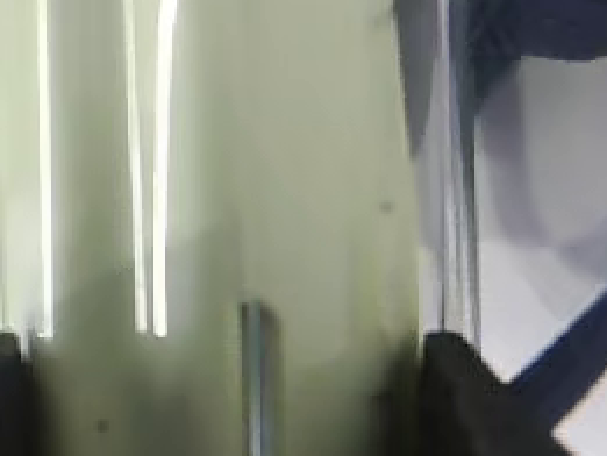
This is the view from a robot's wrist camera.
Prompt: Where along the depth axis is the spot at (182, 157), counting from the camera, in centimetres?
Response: Its depth is about 9.3 centimetres.

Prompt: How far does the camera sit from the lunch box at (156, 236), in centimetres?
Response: I'd estimate 9.5 centimetres.

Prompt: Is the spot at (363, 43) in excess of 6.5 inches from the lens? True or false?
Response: false

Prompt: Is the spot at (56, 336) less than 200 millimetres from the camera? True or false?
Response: true

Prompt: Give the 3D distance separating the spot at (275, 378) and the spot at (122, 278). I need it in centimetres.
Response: Just about 1.5 centimetres.

